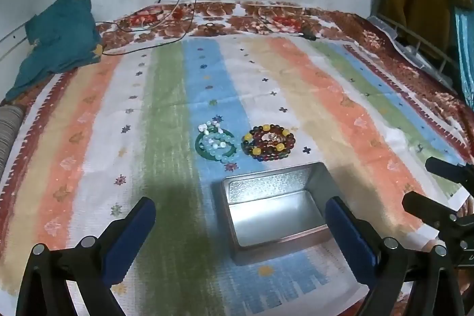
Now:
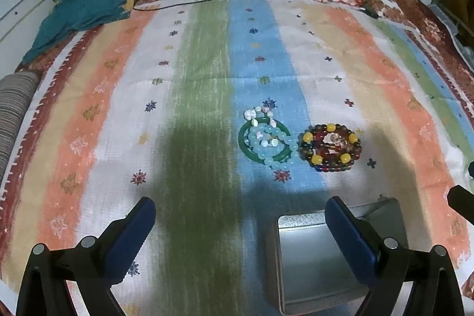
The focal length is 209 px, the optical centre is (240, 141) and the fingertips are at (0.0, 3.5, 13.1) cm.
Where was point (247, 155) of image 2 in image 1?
[202, 156]
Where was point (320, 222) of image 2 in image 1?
[264, 197]
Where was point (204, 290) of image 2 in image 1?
[179, 256]
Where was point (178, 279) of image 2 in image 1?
[157, 252]
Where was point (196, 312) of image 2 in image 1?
[174, 277]
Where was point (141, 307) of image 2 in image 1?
[127, 283]
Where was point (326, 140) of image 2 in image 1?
[264, 138]
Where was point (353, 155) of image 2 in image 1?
[286, 144]
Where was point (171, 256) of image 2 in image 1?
[150, 236]
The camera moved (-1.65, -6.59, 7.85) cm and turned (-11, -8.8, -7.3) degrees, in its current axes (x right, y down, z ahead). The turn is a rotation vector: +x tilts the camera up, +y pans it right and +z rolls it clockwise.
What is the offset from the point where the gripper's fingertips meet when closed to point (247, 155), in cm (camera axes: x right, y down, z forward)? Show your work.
Same point in image 1: (202, 156)
Lens distortion: small
Without the rotation = (202, 156) rotated by (11, 8.8, 7.3) degrees = (235, 113)
Shift in y = 113 - 155 = -42 px
Pixels from centre = 113 - 141 = -28 px
Depth = (focal length × move down - pixels from centre × move ahead) / shift = (209 × (-6.59) - (-28) × 7.85) / (-42) = (-1377.31 - (-219.8)) / (-42) = -1157.51 / (-42) = 27.6 cm
Right of the camera = (x - centre x) × depth / focal length = (247 - 240) × 27.6 / 209 = 0.9 cm
Down from the camera = (y - centre y) × depth / focal length = (155 - 141) × 27.6 / 209 = 1.8 cm
From the fingertips = (right, down, depth) - fingertips = (0.9, 1.8, 27.6) - (0.0, 3.5, 13.1) = (0.9, -1.7, 14.5) cm
Between the fingers? no
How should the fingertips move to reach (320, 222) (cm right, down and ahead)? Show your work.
Same point in image 1: (264, 197)
Lens distortion: too large to triangulate
Depth by eye ≈ 21.2 cm
Right of the camera ≈ 9.0 cm
Down from the camera ≈ 9.1 cm
From the fingertips = (right, down, depth) - fingertips = (9.0, 9.1, 21.2) - (0.0, 3.5, 13.1) = (9.0, 5.6, 8.1) cm
Between the fingers? no
